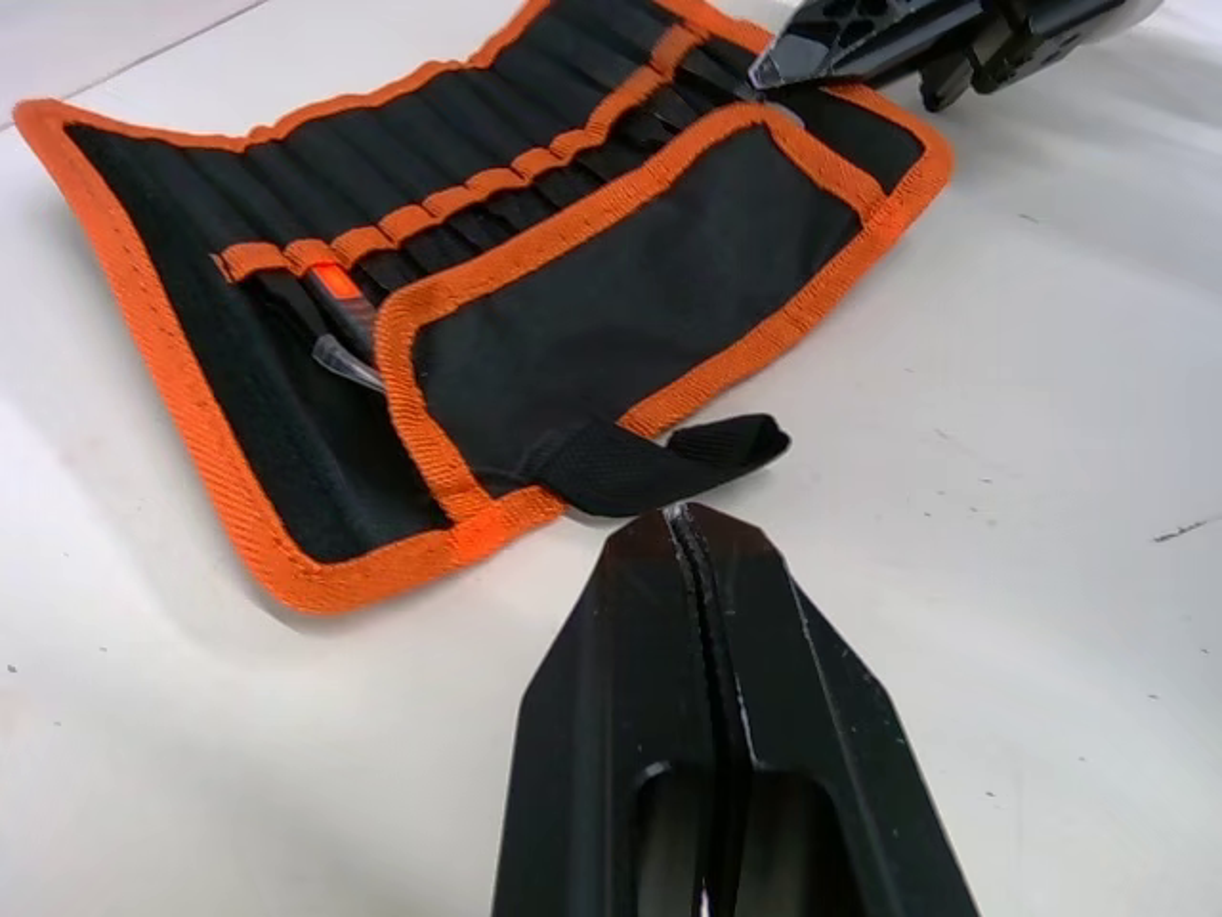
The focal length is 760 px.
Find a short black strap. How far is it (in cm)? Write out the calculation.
Location: (650, 453)
Endpoints: (523, 470), (768, 464)
Apparent size = sqrt((768 - 523)^2 + (470 - 464)^2) = 245 px
Actual size: about 5.4 cm
Distance = focal length * actual size / apparent size = 760 * 5.4 / 245 = 16.8 cm
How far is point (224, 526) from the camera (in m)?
0.147
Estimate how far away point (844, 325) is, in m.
0.199
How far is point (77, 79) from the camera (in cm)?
24.8
